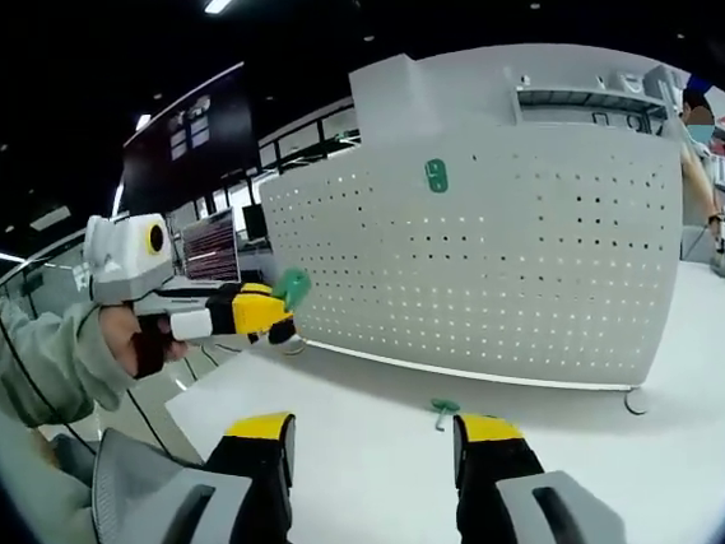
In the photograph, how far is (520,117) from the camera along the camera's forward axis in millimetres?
1536

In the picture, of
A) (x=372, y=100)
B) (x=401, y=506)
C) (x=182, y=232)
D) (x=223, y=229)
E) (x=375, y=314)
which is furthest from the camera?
(x=372, y=100)

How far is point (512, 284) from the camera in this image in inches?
12.37

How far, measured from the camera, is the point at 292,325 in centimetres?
66.0

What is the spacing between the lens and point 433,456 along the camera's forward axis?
0.267 meters

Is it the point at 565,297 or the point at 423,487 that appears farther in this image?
the point at 565,297

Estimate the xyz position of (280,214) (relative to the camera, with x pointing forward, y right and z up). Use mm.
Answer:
(508, -160, 114)

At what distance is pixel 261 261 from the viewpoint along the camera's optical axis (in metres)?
2.630

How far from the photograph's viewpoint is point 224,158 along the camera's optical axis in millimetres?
607

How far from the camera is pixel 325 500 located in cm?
22.8

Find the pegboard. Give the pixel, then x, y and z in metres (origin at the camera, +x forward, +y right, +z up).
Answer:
[495, 245], at (0.312, 0.167, 0.036)

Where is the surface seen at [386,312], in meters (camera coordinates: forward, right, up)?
(0.445, 0.040, -0.068)

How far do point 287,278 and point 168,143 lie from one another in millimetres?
784

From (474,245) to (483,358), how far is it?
179 mm

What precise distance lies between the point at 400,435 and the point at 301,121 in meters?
4.607

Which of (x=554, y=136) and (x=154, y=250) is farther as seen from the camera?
(x=554, y=136)

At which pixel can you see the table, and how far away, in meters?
[366, 463], 0.278 meters

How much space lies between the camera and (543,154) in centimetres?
24.0

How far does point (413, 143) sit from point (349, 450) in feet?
1.362
